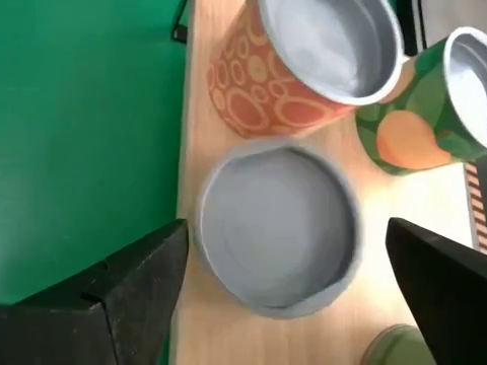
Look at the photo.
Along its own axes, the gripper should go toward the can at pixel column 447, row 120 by 7.0cm to the right and 3.0cm up.
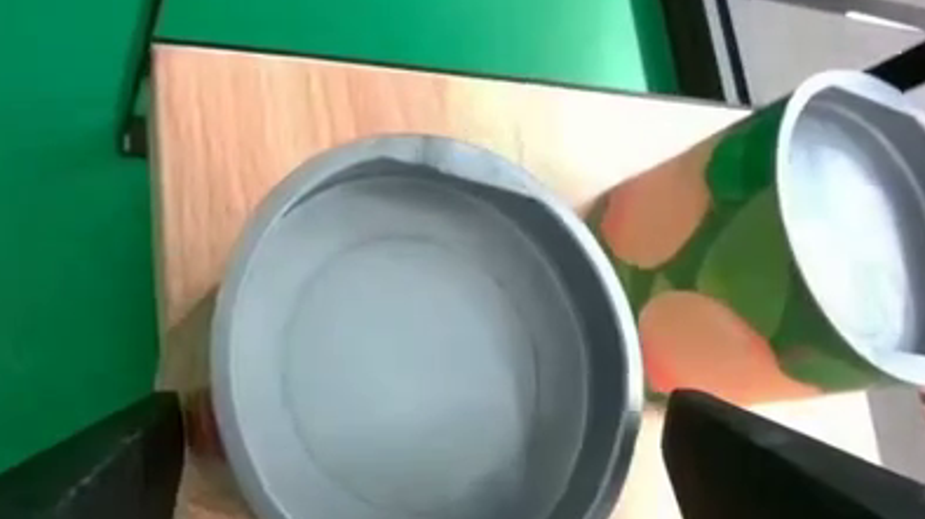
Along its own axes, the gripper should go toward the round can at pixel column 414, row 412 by 0.5cm to the left and 0.8cm up.
